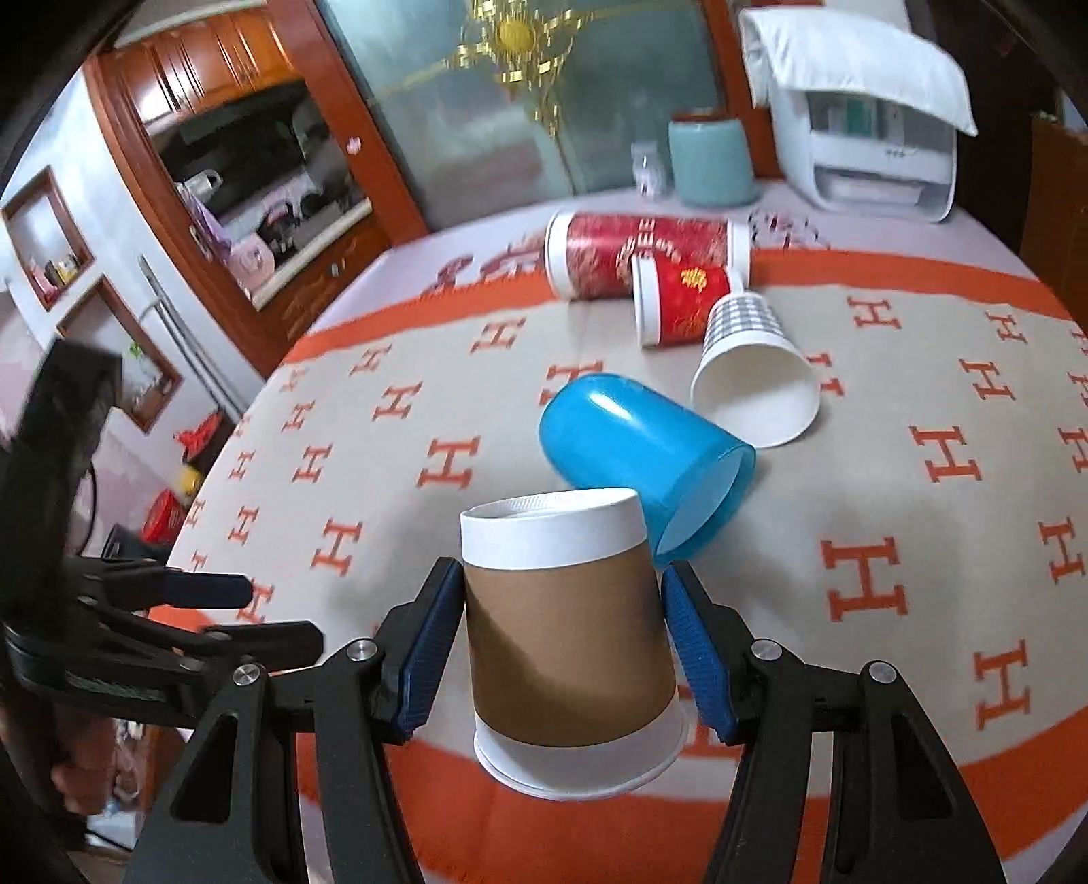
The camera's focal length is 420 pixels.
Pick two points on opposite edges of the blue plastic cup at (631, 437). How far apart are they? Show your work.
True span ≈ 11.5 cm
Opposite edges: (572, 382), (724, 525)
Apparent span = √((724 - 572)² + (525 - 382)²) = 209 px
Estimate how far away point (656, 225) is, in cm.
30.1
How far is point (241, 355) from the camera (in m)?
1.18
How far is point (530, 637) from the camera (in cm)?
9.5
